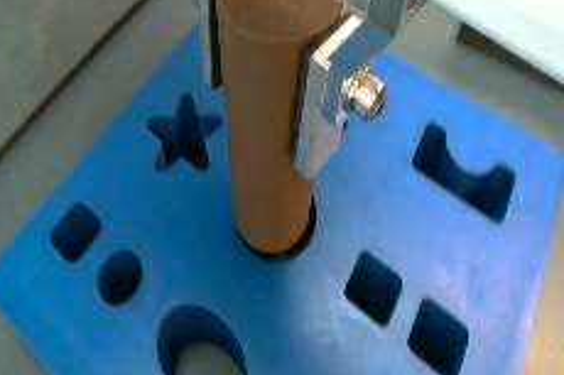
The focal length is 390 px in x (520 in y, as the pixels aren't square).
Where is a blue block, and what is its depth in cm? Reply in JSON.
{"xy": [396, 339], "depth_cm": 17.4}
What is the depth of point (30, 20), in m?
0.294
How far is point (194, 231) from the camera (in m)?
0.199
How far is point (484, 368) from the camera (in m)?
0.168
